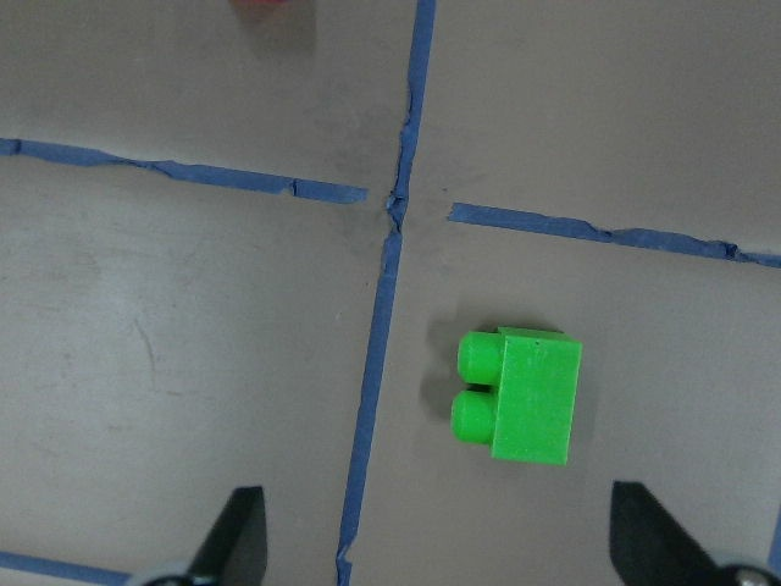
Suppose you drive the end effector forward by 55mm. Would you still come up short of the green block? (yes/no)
Yes.

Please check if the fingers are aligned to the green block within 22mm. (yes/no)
No.

